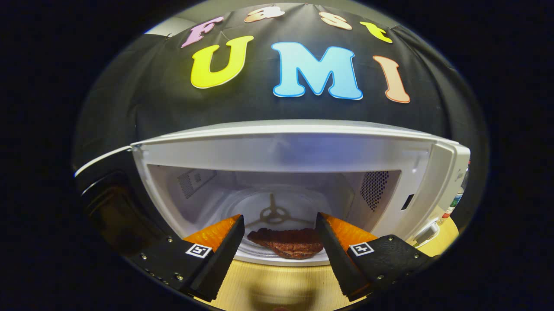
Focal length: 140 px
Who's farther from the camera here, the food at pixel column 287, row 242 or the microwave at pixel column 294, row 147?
the food
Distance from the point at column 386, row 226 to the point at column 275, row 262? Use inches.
6.4 in
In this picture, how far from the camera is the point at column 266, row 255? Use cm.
16.4 cm
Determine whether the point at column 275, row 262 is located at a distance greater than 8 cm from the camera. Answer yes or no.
yes
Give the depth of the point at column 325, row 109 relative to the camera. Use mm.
453 mm
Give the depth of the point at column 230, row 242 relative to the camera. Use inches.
3.6 in
